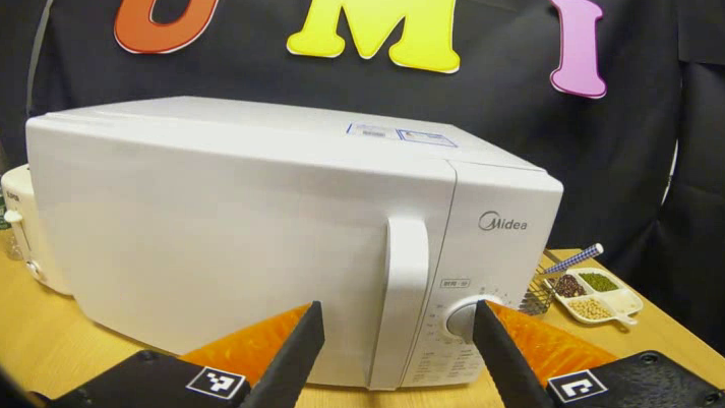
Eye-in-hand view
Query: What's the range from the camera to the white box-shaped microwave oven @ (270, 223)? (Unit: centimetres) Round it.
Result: The white box-shaped microwave oven @ (270, 223) sits about 17 centimetres away.
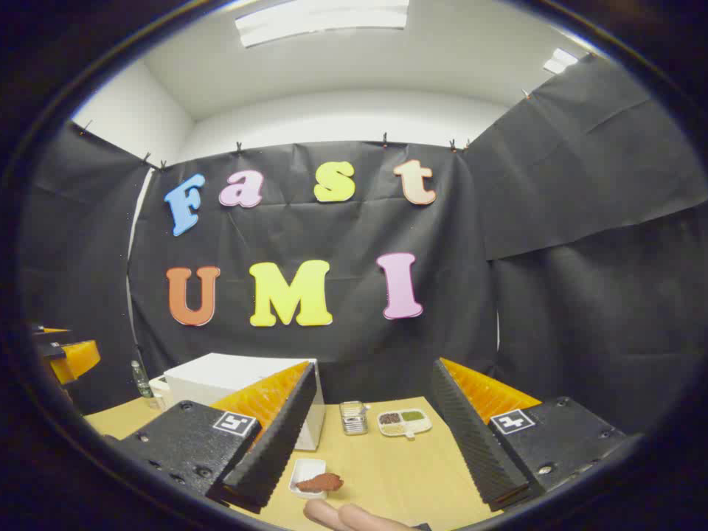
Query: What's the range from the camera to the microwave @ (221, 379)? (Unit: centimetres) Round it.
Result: The microwave @ (221, 379) sits about 50 centimetres away.
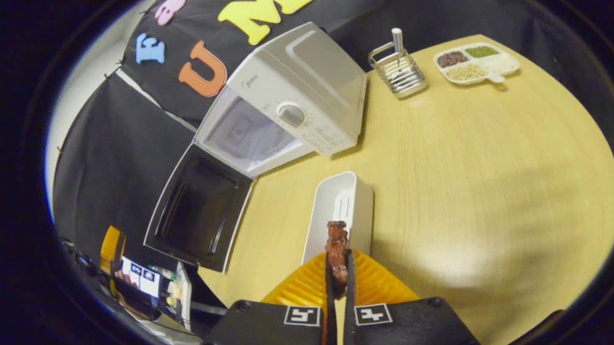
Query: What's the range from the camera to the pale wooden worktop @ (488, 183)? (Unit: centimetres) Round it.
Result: The pale wooden worktop @ (488, 183) sits about 14 centimetres away.
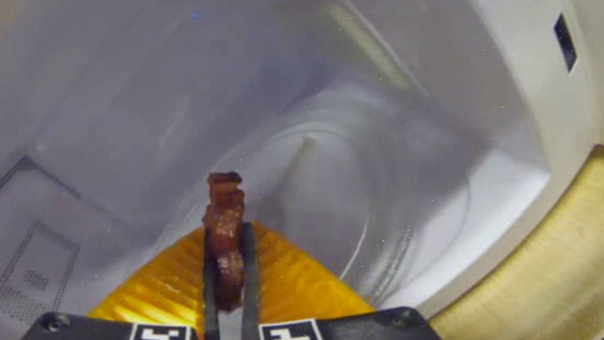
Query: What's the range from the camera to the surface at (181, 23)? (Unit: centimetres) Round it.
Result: The surface at (181, 23) sits about 26 centimetres away.
